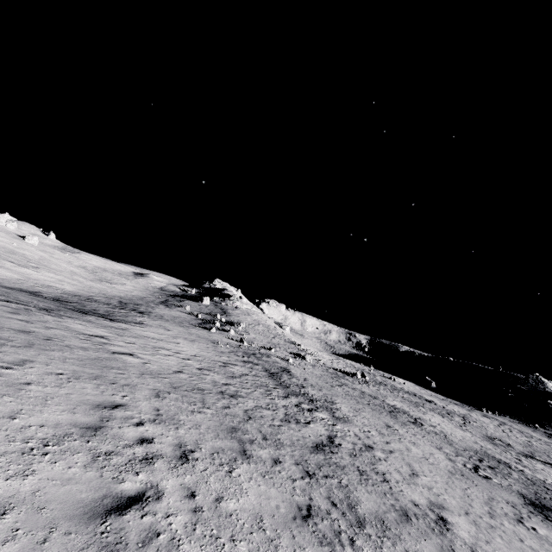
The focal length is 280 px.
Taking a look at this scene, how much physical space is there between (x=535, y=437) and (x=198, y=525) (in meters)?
73.1

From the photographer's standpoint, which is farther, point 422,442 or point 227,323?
point 227,323

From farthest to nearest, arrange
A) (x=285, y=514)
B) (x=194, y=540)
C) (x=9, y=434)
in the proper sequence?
(x=285, y=514)
(x=9, y=434)
(x=194, y=540)

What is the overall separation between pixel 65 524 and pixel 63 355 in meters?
8.67

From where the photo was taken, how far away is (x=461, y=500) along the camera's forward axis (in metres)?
11.4

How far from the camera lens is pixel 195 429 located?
853cm

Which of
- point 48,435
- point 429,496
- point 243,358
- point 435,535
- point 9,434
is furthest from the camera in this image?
point 243,358

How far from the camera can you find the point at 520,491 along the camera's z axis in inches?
632

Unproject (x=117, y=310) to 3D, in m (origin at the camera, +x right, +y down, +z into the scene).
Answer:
(-23.35, 5.03, 40.72)

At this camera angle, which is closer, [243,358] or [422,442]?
[422,442]

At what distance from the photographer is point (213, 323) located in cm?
6756

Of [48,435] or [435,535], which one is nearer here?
[48,435]

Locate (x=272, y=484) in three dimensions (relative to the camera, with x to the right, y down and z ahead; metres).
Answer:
(-0.08, 5.36, 7.10)

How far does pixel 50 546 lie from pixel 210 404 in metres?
8.53

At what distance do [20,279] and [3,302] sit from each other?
2944 centimetres

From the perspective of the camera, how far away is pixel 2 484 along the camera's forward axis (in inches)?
154

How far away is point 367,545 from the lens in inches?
240

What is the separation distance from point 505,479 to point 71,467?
24.1 metres

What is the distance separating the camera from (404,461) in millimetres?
14258

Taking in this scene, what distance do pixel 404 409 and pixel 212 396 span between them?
105 ft

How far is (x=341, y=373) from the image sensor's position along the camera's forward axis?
57.1m

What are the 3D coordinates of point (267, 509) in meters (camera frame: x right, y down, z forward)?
(-0.18, 5.01, 5.93)

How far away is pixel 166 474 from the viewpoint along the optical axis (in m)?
5.68
